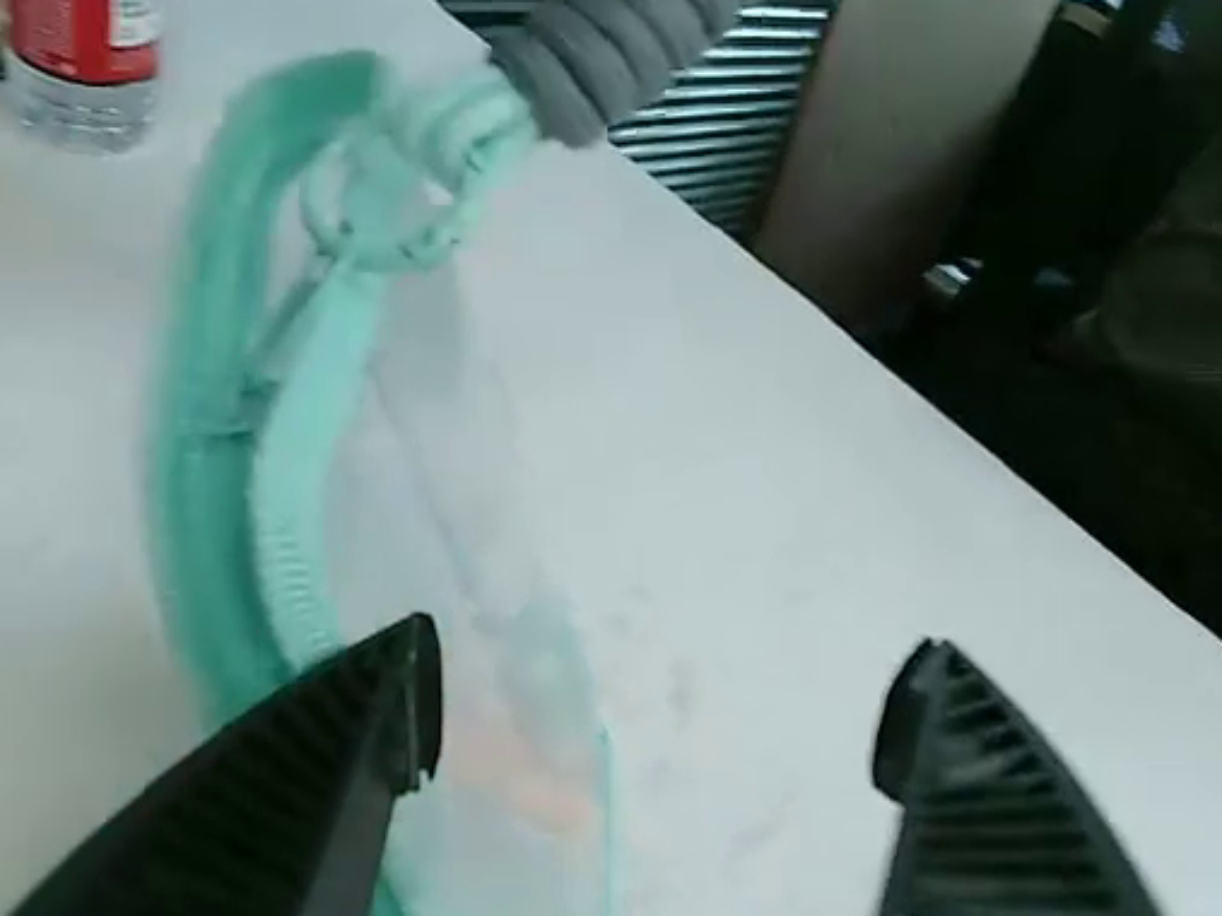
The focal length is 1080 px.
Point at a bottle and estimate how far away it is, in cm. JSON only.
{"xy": [83, 6], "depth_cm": 42.1}
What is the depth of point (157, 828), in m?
0.095
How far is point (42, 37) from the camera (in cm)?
42.7
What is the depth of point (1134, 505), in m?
0.668
